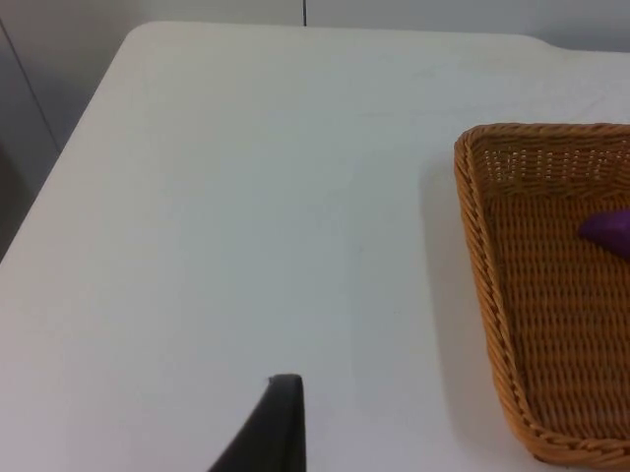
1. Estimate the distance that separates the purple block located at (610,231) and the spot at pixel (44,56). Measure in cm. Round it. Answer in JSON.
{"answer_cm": 76}
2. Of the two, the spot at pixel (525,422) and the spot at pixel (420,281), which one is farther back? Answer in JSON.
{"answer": "spot at pixel (420,281)"}
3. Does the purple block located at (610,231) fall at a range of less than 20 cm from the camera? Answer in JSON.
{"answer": false}
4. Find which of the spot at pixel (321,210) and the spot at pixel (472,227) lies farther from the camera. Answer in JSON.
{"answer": "spot at pixel (321,210)"}
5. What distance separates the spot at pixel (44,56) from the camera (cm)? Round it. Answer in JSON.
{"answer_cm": 85}
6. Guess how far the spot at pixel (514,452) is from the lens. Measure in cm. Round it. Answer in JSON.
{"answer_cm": 41}
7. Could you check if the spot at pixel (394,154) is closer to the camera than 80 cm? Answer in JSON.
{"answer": true}
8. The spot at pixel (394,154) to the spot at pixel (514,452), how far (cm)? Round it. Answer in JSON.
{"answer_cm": 31}
